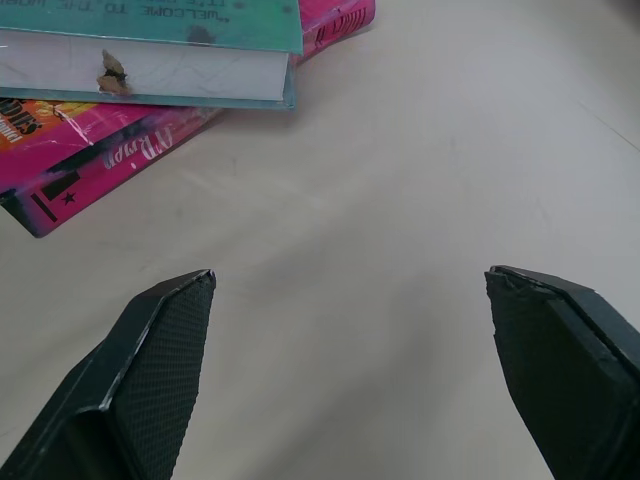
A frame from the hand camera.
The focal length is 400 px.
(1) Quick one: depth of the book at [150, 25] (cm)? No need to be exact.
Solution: 16 cm
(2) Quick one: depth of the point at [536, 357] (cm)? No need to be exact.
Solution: 8 cm
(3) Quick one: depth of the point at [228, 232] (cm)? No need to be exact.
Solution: 17 cm
